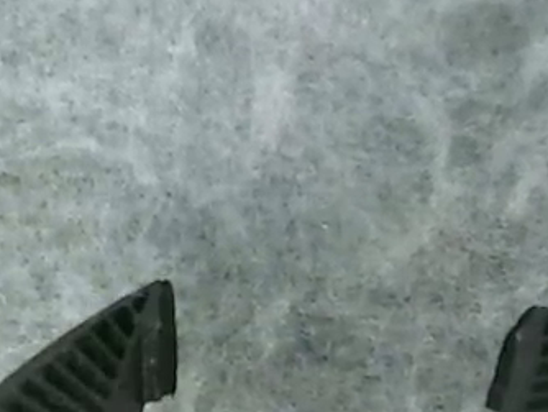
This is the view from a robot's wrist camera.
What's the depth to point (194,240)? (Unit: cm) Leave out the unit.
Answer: 14.3
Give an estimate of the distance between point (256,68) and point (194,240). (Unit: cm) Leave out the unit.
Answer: 3.5
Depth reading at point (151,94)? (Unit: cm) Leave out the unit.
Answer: 14.0
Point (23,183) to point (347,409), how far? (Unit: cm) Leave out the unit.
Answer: 7.7
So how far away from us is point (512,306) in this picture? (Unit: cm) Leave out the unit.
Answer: 15.4
